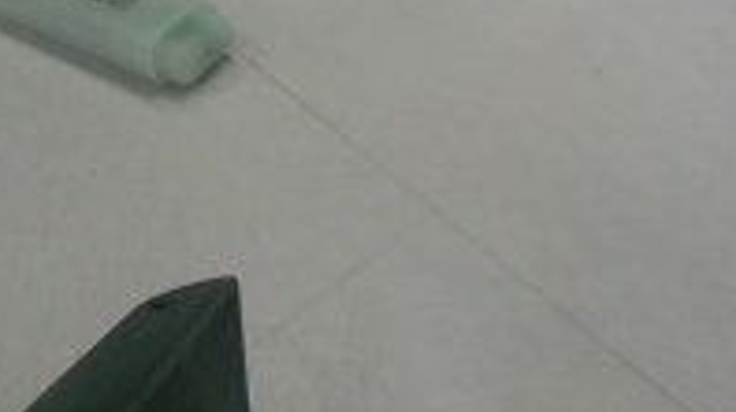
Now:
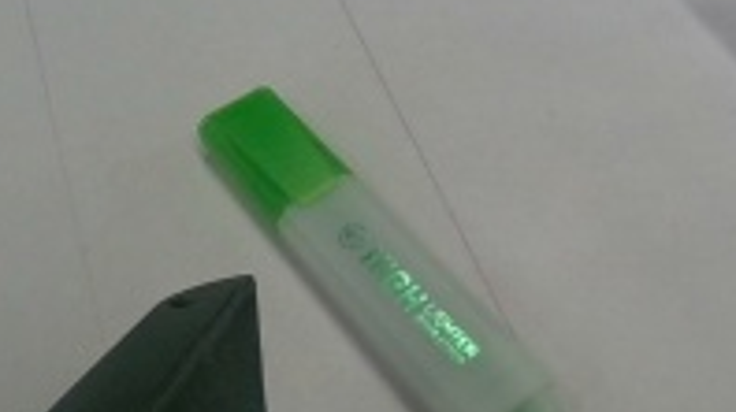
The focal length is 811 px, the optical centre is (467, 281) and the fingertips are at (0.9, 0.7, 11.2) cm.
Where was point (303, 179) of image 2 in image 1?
out of view
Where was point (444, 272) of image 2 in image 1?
out of view
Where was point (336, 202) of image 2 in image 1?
out of view
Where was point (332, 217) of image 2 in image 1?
out of view
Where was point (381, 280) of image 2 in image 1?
out of view
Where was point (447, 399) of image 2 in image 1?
[122, 38]
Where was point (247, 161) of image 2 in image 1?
out of view
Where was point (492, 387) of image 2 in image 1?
[156, 13]
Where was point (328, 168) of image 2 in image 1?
out of view
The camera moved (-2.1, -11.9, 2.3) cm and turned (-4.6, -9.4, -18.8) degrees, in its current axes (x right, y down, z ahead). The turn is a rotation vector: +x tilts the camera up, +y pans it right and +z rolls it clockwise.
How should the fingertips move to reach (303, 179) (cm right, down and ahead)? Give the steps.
Same point in image 1: out of view, so can't triangulate
Depth by eye ≈ 20.0 cm
Right of the camera = (x − centre x) × depth / focal length = (303 − 467) × 20.0 / 811 = -4.0 cm
Down from the camera = (y − centre y) × depth / focal length = (179 − 281) × 20.0 / 811 = -2.5 cm
From the fingertips = (right, down, depth) − fingertips = (-4.0, -2.5, 20.0) − (0.9, 0.7, 11.2) = (-4.9, -3.2, 8.8) cm
If I closed now, would that point be between the fingertips? no
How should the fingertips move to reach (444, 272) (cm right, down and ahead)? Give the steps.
Same point in image 1: out of view, so can't triangulate
Depth by eye ≈ 18.9 cm
Right of the camera = (x − centre x) × depth / focal length = (444 − 467) × 18.9 / 811 = -0.5 cm
Down from the camera = (y − centre y) × depth / focal length = (272 − 281) × 18.9 / 811 = -0.2 cm
From the fingertips = (right, down, depth) − fingertips = (-0.5, -0.2, 18.9) − (0.9, 0.7, 11.2) = (-1.4, -0.9, 7.7) cm
If I closed now, would that point be between the fingertips? no
